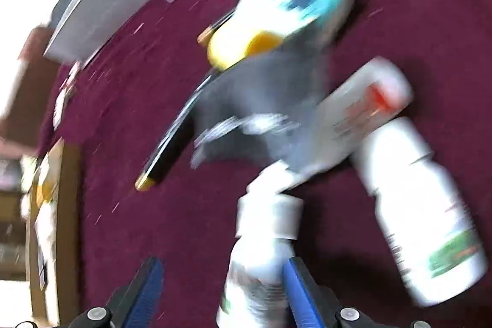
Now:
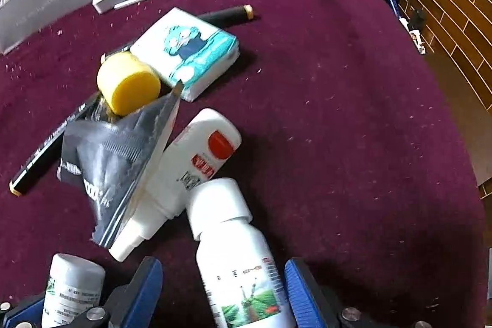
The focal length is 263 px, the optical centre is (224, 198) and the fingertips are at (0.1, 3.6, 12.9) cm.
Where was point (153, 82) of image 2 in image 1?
[276, 41]
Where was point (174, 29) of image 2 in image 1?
out of view
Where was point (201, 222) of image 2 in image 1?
[385, 171]
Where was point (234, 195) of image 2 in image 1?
[413, 134]
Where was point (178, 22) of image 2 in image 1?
out of view
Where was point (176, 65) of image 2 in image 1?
[297, 17]
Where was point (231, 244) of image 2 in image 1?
[422, 187]
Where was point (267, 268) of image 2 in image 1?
[461, 205]
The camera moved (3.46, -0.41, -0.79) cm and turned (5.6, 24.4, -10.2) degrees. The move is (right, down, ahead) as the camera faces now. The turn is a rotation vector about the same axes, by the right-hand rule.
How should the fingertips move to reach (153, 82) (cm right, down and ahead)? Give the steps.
Same point in image 1: (276, 41)
Lens distortion: too large to triangulate
Estimated depth ≈ 16.6 cm
Right of the camera ≈ -4.9 cm
Down from the camera ≈ -8.1 cm
From the fingertips = (right, down, depth) − fingertips = (-4.9, -8.1, 16.6) − (0.1, 3.6, 12.9) = (-5.0, -11.7, 3.7) cm
Would the fingertips close on that exact spot? no
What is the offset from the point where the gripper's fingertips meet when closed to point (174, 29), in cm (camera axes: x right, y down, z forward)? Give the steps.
Same point in image 1: out of view, so can't triangulate
Estimated depth ≈ 17.1 cm
Right of the camera ≈ -3.9 cm
Down from the camera ≈ -13.2 cm
From the fingertips = (right, down, depth) − fingertips = (-3.9, -13.2, 17.1) − (0.1, 3.6, 12.9) = (-4.0, -16.8, 4.2) cm
Would the fingertips close on that exact spot? no
